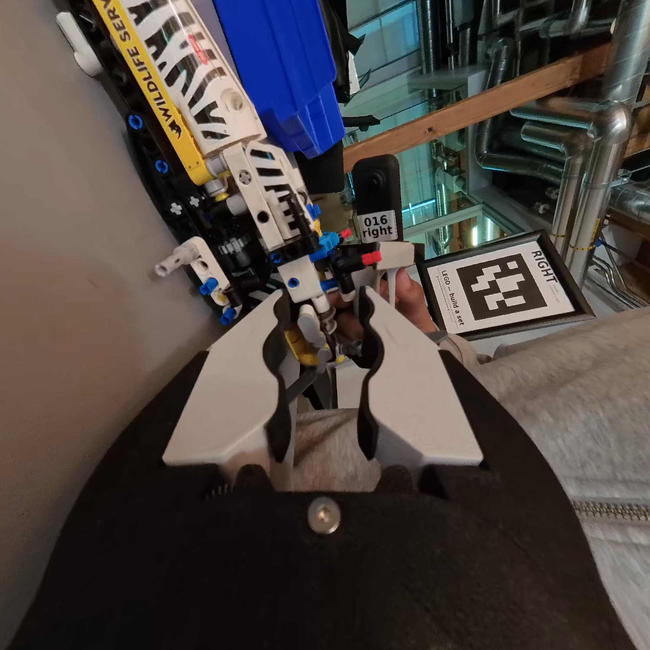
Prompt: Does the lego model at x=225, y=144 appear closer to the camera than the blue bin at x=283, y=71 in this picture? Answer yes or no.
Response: Yes

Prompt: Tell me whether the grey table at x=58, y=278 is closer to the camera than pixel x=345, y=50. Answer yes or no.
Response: Yes

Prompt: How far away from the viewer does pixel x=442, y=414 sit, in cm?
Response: Roughly 7.3cm from the viewpoint.

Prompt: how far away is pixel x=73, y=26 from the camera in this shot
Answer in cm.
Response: Maybe 10.3cm.

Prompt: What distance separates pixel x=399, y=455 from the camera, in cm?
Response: Roughly 6.7cm from the viewpoint.

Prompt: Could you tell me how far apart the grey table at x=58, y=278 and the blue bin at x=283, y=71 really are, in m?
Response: It's about 0.342m.

